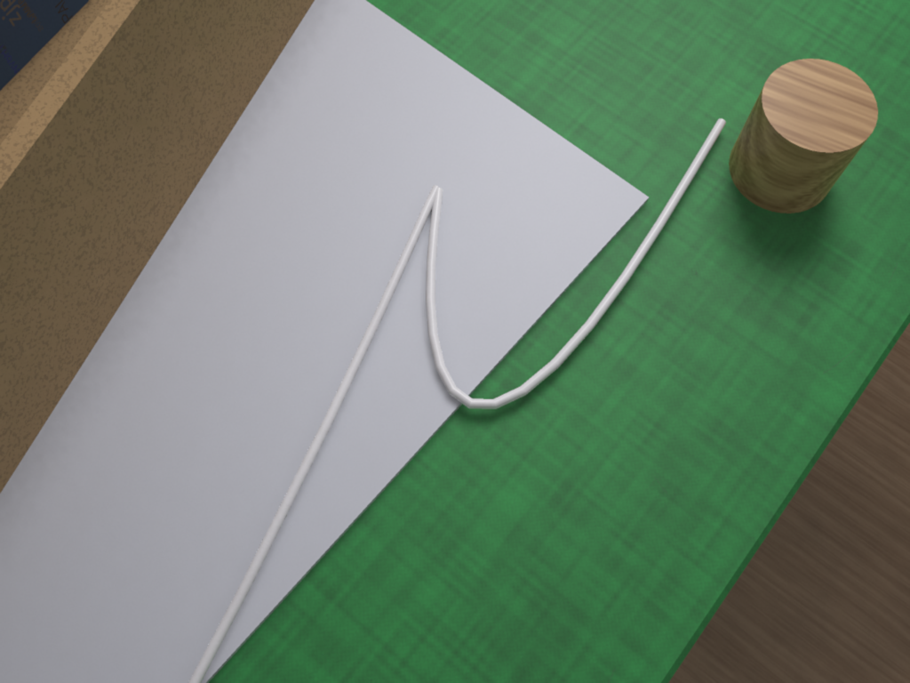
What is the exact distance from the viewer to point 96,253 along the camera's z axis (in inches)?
10.14

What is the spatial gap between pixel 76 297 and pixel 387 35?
150 millimetres

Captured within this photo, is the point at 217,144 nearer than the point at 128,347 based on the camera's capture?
No

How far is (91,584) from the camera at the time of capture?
0.247 metres

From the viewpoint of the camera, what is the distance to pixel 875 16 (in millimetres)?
330

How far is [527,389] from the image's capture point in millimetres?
266

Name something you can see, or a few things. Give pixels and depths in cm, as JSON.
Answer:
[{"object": "cylinder", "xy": [802, 134], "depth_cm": 26.6}]

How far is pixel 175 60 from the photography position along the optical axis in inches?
10.18

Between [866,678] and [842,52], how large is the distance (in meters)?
0.757

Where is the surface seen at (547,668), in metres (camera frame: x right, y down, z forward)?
(0.026, 0.091, 0.240)

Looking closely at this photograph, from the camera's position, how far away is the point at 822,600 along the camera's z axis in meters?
0.899

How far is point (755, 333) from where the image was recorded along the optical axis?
0.279 metres

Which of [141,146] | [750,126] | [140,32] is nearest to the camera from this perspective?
[140,32]

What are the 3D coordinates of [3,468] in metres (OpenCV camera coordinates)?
(-0.133, 0.037, 0.254)

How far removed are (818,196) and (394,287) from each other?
0.146 metres

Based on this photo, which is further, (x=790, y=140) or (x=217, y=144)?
(x=217, y=144)

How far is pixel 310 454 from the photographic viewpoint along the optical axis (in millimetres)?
258

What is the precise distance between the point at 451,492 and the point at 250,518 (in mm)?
60
